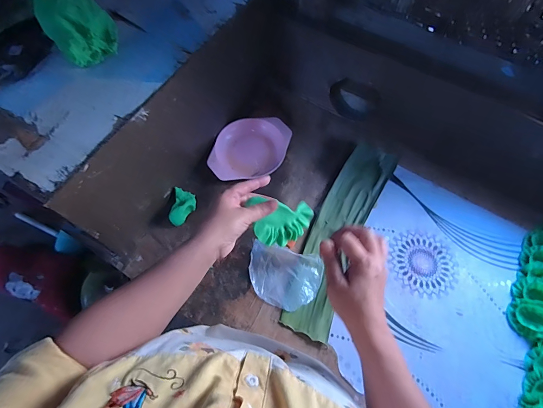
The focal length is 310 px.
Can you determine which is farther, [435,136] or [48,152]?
[435,136]

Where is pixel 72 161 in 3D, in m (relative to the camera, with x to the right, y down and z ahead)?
(-0.251, -0.054, 0.398)

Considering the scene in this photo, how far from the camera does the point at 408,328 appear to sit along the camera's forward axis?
0.553 metres

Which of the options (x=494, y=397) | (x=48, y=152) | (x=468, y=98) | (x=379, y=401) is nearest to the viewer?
(x=379, y=401)

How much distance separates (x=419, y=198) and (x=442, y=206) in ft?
0.164

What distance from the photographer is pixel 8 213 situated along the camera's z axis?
1.320 m

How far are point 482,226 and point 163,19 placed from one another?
0.706 metres

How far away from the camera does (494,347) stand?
0.540m

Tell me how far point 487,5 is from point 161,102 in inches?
24.33

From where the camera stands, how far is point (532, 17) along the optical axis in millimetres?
562

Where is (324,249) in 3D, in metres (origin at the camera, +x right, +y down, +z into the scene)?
(0.061, 0.052, 0.362)

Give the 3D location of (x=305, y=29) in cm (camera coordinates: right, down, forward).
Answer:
(7.2, -36.8, 66.3)

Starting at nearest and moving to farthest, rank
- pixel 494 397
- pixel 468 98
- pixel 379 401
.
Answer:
pixel 379 401
pixel 494 397
pixel 468 98

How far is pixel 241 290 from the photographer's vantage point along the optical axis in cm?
56.9

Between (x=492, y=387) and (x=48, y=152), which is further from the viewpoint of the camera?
(x=492, y=387)

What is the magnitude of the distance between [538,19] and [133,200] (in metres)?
0.779

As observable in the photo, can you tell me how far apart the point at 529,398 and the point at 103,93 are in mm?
801

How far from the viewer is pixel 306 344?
1.740 ft

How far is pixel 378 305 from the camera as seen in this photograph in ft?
1.121

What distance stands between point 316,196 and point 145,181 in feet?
1.087

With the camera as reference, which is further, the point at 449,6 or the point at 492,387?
the point at 449,6

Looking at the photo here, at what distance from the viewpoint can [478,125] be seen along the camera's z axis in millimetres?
651

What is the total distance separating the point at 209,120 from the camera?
0.619 m
